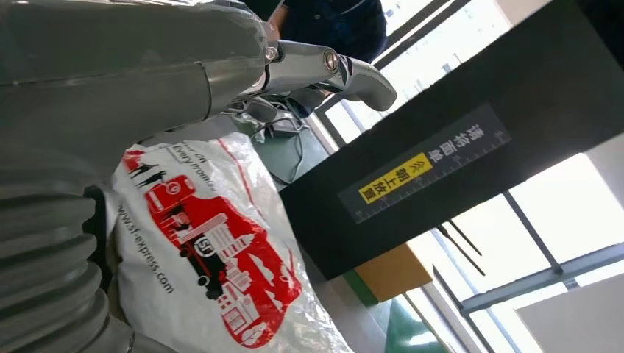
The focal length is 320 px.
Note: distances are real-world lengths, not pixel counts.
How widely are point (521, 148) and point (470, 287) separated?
3.197 m

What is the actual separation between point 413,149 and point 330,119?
2816 mm

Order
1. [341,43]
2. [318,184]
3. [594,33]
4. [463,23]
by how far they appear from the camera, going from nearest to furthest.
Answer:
[594,33]
[318,184]
[341,43]
[463,23]

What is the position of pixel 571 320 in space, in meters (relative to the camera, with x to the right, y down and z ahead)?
(1.815, 0.992, 2.205)

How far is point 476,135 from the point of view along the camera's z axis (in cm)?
36.4

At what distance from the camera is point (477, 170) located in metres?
0.373

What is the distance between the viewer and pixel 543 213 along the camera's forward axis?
2607mm

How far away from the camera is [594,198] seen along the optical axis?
2.463 m

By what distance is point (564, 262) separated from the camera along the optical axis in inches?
105.88

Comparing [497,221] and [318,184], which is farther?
[497,221]

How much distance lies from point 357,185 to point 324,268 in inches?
5.60

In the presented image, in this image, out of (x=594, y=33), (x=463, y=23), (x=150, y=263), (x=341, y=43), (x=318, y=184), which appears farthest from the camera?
(x=463, y=23)

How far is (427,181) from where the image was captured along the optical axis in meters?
0.395

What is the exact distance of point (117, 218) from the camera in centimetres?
23.4

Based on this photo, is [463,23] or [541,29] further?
[463,23]

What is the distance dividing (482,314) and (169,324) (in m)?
3.446

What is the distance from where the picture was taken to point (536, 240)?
2689 mm

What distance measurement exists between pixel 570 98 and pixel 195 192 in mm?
385

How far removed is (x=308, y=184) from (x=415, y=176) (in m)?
0.146

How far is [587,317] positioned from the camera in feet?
7.061

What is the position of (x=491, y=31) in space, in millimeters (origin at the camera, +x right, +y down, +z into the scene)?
(1492, -1238, 2632)

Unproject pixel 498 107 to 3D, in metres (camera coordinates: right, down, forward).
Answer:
(0.206, -0.081, 0.350)

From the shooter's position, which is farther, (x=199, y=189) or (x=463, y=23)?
(x=463, y=23)
